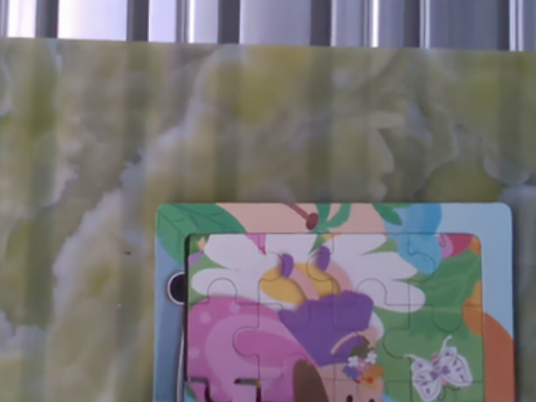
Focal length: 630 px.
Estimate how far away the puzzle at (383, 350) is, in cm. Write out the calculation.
True span ≈ 14.5 cm
Endpoints: (158, 349), (512, 351)
Span in the image = √((512 − 158)² + (351 − 349)²) = 354 px
Distance = focal length × true span ÷ span in the image = 630 × 14.5 ÷ 354 = 25.8 cm
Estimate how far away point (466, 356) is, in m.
0.26
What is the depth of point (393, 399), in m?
0.26
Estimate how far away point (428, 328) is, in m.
0.26
